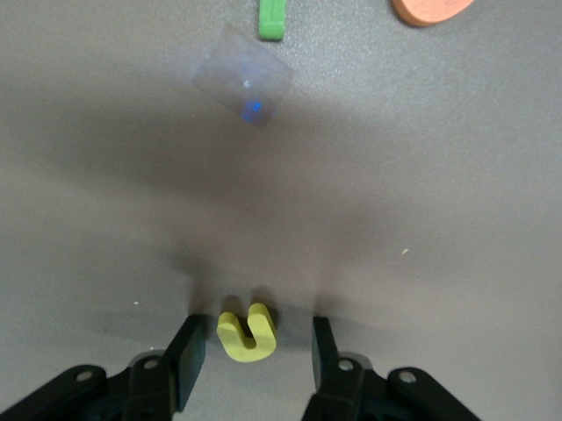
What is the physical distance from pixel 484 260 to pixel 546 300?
0.040 m

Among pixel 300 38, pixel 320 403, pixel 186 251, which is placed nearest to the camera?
pixel 320 403

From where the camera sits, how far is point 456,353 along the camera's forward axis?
6.45 inches

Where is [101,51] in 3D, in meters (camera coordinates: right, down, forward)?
(-0.062, -0.055, 0.115)

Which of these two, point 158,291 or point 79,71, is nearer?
point 79,71

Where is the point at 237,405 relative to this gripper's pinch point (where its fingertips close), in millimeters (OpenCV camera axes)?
(-12, 38, 6)

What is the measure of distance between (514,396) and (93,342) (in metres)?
0.210

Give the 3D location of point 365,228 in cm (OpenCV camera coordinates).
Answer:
(3.4, 0.7, 14.0)

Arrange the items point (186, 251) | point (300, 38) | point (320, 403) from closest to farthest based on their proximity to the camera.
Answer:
1. point (320, 403)
2. point (300, 38)
3. point (186, 251)

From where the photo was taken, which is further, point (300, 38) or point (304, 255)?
point (304, 255)

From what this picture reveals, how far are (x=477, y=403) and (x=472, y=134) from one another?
0.141m

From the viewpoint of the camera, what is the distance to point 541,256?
0.485 feet

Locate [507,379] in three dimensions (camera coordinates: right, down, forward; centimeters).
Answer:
(11.4, 8.5, 17.1)

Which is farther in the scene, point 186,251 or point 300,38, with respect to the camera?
point 186,251

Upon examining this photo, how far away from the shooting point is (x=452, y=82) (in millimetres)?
122

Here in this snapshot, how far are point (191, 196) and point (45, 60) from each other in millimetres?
67

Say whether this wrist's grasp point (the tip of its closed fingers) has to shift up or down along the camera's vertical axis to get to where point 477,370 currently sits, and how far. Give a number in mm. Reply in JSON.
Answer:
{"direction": "down", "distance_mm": 20}

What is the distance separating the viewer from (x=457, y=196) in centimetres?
13.7

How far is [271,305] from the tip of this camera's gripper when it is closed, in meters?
0.023

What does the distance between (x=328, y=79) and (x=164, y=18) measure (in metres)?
0.059

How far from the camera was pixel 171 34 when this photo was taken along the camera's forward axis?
0.114 m

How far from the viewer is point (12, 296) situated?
0.473 ft

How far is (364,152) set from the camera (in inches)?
5.10

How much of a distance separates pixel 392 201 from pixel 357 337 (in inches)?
2.65

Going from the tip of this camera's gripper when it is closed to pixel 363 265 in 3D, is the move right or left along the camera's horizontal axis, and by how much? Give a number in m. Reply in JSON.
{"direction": "right", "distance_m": 0.045}

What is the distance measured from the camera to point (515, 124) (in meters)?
0.128

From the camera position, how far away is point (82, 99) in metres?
0.119
